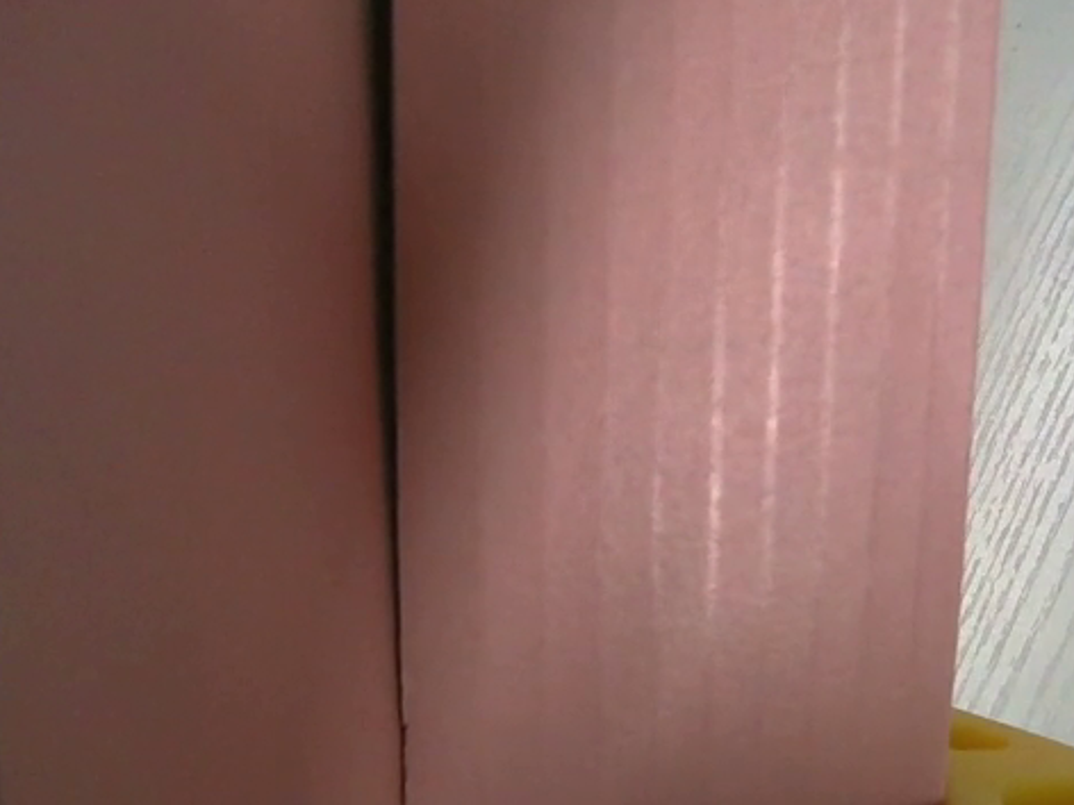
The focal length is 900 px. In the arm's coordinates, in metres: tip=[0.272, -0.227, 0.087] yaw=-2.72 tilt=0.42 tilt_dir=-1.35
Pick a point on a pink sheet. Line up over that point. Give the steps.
Pink sheet: pixel (692, 89)
Going straight down, the gripper lands at: (687, 740)
Error right in the picture: about -0.002 m
Error up in the picture: about 0.058 m
Picture right, in the arm's axes = (cos(yaw), sin(yaw)) = (cos(-2.72), sin(-2.72)) = (-0.912, -0.409)
Picture up, in the arm's axes = (-sin(yaw), cos(yaw)) = (0.409, -0.912)
Move = error right * picture right + error up * picture up = -0.002 * (-0.912, -0.409) + 0.058 * (0.409, -0.912) = (0.026, -0.052) m
Target = tip + move = (0.272, -0.227) + (0.026, -0.052) = (0.298, -0.279) m
Distance to move = sqrt(0.026^2 + (-0.052)^2) = 0.058 m
Already lined up (within 0.02 m)? 0.058 >= 0.02, so no
